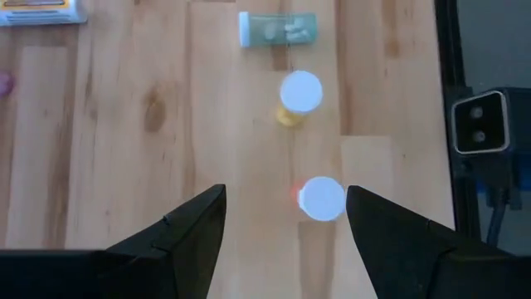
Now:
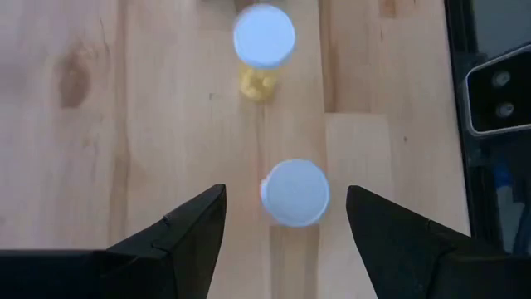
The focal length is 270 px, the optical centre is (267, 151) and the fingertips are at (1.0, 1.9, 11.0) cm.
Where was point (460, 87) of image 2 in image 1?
[449, 114]
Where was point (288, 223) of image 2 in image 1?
[317, 218]
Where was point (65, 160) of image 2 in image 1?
[149, 170]
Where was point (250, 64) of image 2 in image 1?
[291, 110]
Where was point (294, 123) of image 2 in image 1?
[317, 143]
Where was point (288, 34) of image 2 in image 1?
[317, 91]
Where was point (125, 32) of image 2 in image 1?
[190, 75]
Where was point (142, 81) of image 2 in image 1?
[203, 111]
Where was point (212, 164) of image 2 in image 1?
[255, 174]
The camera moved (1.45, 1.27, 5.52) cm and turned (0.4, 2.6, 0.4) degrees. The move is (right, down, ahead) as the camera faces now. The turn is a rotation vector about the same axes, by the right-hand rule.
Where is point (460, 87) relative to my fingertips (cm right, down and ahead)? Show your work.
Match in image 1: (449, 114)
Lens distortion: small
Corrected for the turn = (449, 114) rotated by (-0.4, -2.6, -0.4) degrees = (431, 116)
Disparity in x = 431 − 460 = -29 px
Pixels from centre = 431 − 267 = 164 px
Depth = (focal length × move right − pixels from centre × move ahead) / disparity = (270 × 1.45 − 164 × 5.52) / (-29) = (391.5 − 905.28) / (-29) = -513.78 / (-29) = 17.7 cm
Right of the camera ≈ 12.8 cm
Down from the camera ≈ -4.3 cm
From the fingertips = (right, down, depth) − fingertips = (12.8, -4.3, 17.7) − (1.0, 1.9, 11.0) = (11.8, -6.2, 6.7) cm
Would closing now pinch that exact spot? no
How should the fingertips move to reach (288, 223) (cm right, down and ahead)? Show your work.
Match in image 1: (317, 218)
Lens distortion: small
Corrected for the turn = (317, 218) rotated by (-0.4, -2.6, -0.4) degrees = (305, 219)
Disparity in x = 305 − 288 = 17 px
Pixels from centre = 305 − 267 = 38 px
Depth = (focal length × move right − pixels from centre × move ahead) / disparity = (270 × 1.45 − 38 × 5.52) / 17 = (391.5 − 209.76) / 17 = 181.74 / 17 = 10.7 cm
Right of the camera = (x − centre x) × depth / focal length = (288 − 267) × 10.7 / 270 = 0.8 cm
Down from the camera = (y − centre y) × depth / focal length = (223 − 151) × 10.7 / 270 = 2.9 cm
From the fingertips = (right, down, depth) − fingertips = (0.8, 2.9, 10.7) − (1.0, 1.9, 11.0) = (-0.2, 1.0, -0.3) cm
Would closing now pinch that exact spot? yes
